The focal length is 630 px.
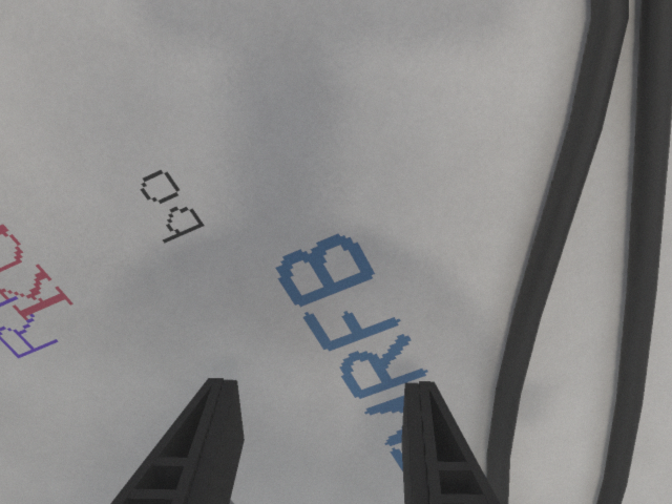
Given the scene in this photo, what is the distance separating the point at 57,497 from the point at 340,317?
0.271 ft

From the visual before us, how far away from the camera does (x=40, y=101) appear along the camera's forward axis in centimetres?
9.8

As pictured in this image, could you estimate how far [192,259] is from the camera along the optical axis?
112 mm

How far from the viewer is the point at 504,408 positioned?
0.123 m

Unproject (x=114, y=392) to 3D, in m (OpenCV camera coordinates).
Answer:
(-0.044, 0.028, 0.129)

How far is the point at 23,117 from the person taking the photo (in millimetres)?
99

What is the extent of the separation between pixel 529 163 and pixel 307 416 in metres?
0.069

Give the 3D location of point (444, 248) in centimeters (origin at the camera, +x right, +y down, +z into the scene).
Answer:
(1.9, -0.1, 11.0)

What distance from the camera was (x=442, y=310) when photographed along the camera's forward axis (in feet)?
0.383

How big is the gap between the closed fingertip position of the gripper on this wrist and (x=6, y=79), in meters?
0.072

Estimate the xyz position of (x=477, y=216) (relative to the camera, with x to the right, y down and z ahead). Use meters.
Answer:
(0.024, -0.006, 0.106)

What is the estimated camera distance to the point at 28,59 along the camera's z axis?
9.5cm

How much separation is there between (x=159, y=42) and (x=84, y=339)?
6.0 centimetres

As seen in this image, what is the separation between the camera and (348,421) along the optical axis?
0.435 feet

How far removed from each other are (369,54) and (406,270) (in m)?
0.039

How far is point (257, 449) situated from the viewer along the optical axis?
0.137m

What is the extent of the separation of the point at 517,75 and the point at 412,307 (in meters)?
0.046

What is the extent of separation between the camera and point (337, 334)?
0.120m
